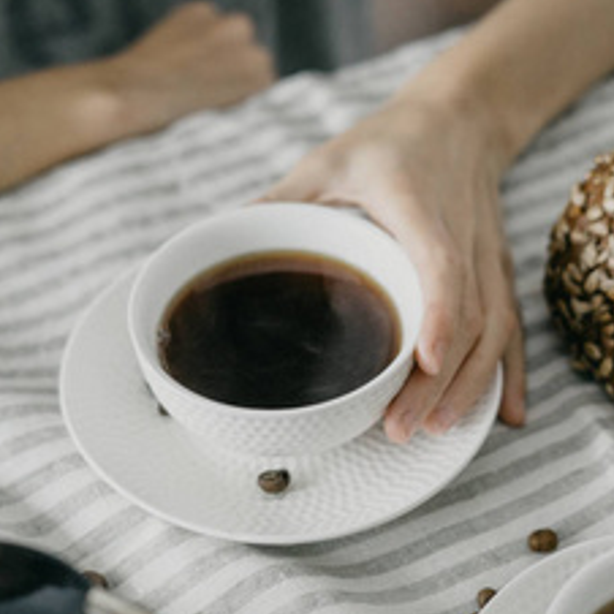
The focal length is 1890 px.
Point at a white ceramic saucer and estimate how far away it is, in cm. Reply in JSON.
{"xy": [229, 476], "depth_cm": 63.0}
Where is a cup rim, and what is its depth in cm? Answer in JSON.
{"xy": [281, 210], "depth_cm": 65.9}
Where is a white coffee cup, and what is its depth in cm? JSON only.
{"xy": [254, 240], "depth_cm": 65.9}
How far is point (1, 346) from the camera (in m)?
0.712
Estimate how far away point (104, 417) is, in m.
0.640
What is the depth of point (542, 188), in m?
0.770
